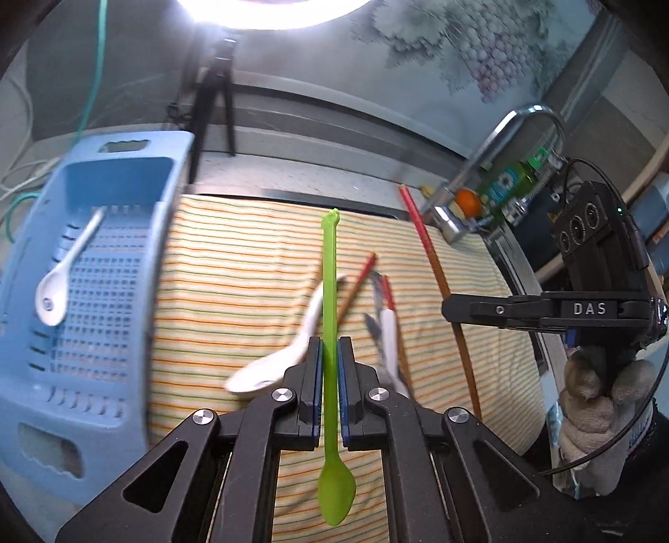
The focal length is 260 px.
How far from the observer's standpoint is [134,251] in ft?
0.738

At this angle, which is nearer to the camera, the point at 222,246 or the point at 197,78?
the point at 222,246

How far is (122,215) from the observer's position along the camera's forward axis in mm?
236

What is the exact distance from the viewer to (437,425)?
65 mm

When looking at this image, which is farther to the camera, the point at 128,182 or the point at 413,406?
the point at 128,182

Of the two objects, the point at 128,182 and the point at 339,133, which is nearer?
the point at 128,182

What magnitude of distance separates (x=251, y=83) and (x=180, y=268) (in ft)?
1.134

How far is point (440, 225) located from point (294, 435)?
1.354ft

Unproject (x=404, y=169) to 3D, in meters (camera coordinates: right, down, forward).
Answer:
(0.159, -0.231, 0.499)

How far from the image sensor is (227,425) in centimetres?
6.7

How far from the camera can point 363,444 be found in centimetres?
6.7

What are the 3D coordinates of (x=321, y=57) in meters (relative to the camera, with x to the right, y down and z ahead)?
(-0.014, -0.373, 0.318)

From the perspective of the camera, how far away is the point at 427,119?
0.460 m

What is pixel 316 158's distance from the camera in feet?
1.425

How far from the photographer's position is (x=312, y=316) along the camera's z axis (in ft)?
0.745

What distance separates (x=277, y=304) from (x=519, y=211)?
19.57 inches

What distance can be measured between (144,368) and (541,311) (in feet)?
0.869

